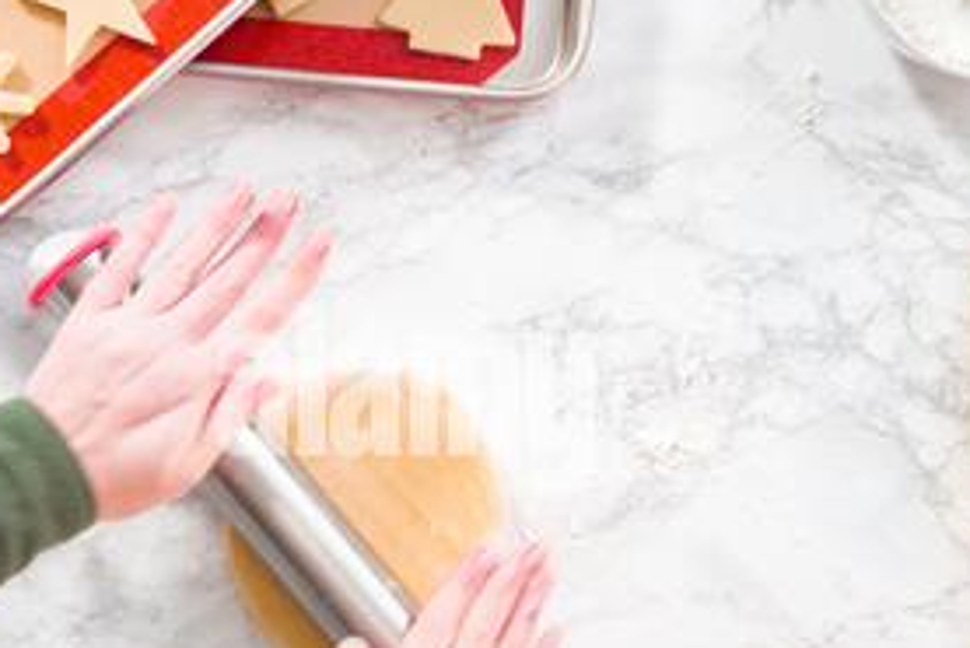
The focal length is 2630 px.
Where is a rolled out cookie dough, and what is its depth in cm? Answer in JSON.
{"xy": [379, 492], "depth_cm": 153.7}
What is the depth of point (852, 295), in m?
1.579
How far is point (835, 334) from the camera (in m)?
1.580
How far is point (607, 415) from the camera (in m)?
1.576
